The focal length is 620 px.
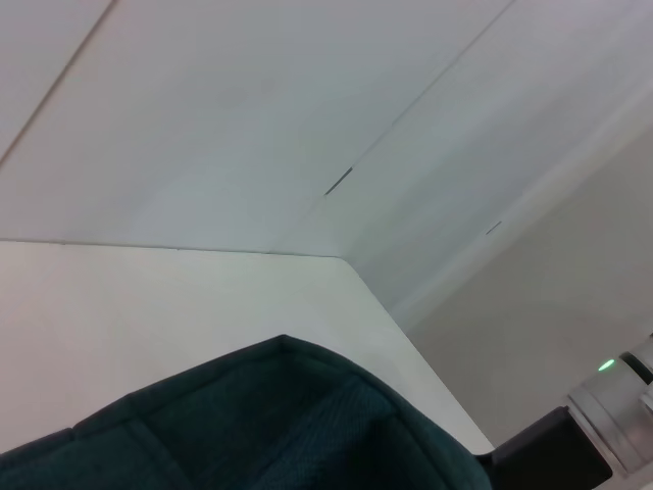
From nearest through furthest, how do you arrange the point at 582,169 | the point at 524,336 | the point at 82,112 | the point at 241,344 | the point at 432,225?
1. the point at 82,112
2. the point at 241,344
3. the point at 432,225
4. the point at 582,169
5. the point at 524,336

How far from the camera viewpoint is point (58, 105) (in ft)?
1.25

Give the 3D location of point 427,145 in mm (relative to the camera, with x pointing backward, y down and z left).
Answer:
(-773, -127, -133)

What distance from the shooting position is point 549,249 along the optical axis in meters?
1.63

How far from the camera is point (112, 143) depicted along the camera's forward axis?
0.44 metres

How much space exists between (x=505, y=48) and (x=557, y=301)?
110.4 centimetres

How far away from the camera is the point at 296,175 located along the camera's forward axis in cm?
63.3

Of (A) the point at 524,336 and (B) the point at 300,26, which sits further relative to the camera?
(A) the point at 524,336

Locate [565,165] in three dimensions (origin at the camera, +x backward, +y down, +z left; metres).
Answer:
(-1.301, -0.170, -0.510)

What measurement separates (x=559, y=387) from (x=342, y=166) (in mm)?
1237

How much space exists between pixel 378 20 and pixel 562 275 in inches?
50.78

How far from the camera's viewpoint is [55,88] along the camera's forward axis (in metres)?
0.37

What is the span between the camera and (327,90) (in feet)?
1.77

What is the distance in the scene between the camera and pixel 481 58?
0.67 metres

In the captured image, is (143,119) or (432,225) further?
(432,225)

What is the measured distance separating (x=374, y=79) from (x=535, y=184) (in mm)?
803

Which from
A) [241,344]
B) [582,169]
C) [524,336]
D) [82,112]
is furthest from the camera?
[524,336]

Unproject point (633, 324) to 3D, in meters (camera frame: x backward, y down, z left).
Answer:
(-1.583, 0.193, -0.790)

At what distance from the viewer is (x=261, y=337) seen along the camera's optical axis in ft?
2.04

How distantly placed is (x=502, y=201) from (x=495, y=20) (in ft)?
2.13

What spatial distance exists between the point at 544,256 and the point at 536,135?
0.71 m

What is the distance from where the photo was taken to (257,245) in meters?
0.72

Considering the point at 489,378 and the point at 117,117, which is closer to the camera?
the point at 117,117
